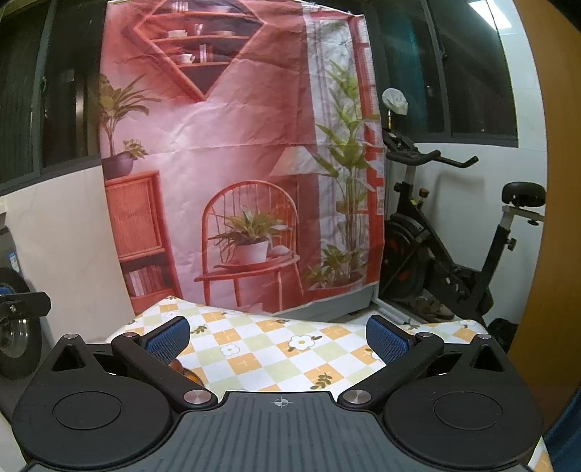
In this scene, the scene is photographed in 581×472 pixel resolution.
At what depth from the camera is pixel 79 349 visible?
0.067 metres

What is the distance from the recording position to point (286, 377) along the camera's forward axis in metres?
0.466

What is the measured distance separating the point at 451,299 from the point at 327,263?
65.7cm

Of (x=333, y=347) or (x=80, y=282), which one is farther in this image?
(x=80, y=282)

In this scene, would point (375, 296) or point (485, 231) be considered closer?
point (485, 231)

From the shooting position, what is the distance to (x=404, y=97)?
1469 mm

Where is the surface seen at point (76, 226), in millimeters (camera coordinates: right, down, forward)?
(-960, -131, 1021)

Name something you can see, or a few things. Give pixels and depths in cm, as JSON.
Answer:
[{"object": "cloth", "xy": [261, 348], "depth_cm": 55.4}]

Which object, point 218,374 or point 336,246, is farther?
point 336,246

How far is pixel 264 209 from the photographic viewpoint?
1071 millimetres

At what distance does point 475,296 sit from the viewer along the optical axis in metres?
0.966

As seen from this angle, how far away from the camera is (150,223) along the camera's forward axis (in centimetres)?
89.9

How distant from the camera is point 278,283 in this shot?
3.887 ft

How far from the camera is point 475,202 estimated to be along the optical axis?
112.8cm

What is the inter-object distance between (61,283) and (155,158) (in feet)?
2.739

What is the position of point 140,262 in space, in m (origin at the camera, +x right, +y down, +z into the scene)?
(-0.511, 0.031, 0.917)

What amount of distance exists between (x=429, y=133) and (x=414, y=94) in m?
0.335

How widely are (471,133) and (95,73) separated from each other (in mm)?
2089
